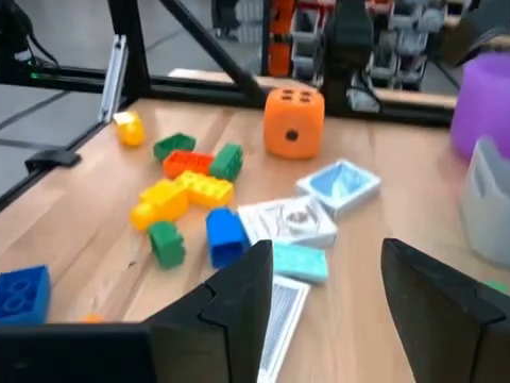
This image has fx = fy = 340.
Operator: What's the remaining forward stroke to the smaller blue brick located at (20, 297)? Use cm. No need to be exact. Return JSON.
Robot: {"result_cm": 12}
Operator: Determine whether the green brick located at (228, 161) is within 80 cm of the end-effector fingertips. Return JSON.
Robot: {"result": true}
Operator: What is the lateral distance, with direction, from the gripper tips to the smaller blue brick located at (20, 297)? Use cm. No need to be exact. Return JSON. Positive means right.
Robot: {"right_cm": -22}
